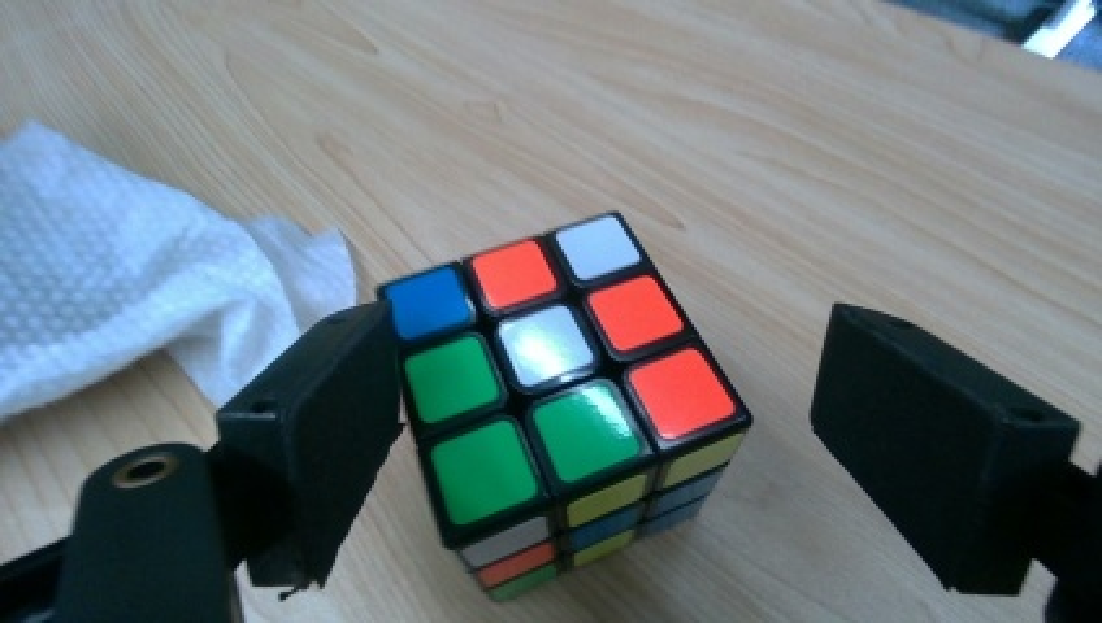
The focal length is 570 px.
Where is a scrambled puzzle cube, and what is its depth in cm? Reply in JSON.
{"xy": [580, 416], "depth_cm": 8.7}
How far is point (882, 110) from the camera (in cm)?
22.9
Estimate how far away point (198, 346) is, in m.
0.176
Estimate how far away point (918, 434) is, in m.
0.075
